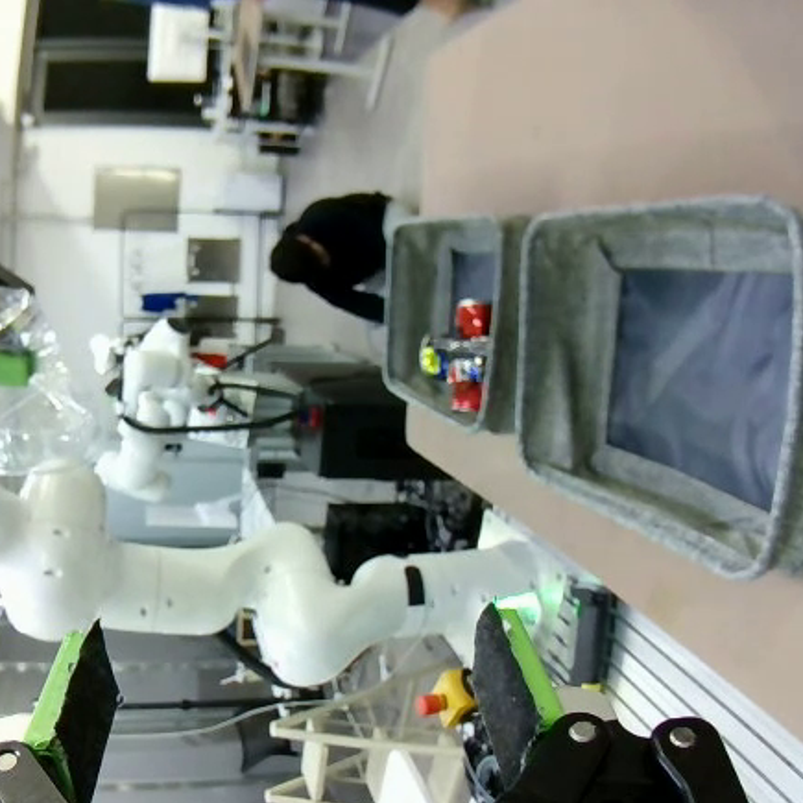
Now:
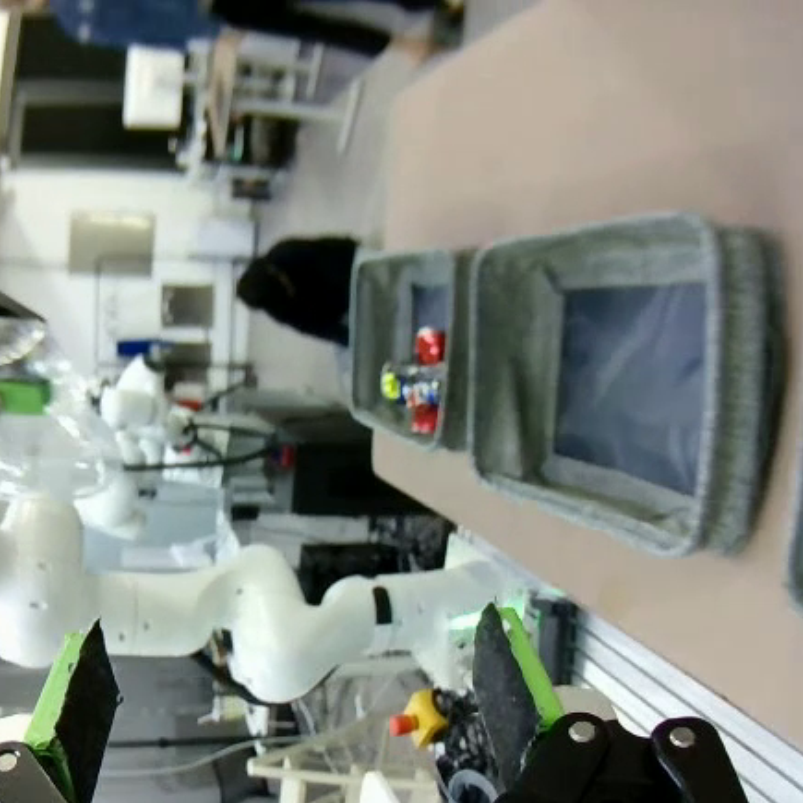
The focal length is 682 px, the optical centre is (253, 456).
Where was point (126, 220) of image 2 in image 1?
[151, 174]
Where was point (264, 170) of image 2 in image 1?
[292, 125]
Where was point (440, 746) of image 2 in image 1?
[468, 727]
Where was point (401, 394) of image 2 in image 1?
[441, 369]
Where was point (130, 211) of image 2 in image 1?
[155, 165]
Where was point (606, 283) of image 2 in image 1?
[667, 264]
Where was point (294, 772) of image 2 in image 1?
[317, 735]
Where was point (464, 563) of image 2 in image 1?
[500, 543]
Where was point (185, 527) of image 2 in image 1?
[210, 485]
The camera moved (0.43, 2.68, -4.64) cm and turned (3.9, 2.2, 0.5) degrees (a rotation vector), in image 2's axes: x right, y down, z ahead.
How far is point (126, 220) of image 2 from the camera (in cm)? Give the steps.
In image 1: (151, 174)
Lens distortion: too large to triangulate
Depth by eye ≈ 579.9 cm
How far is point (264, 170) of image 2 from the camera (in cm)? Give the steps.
In image 1: (292, 125)
Lens distortion: too large to triangulate
Depth by eye ≈ 517.3 cm
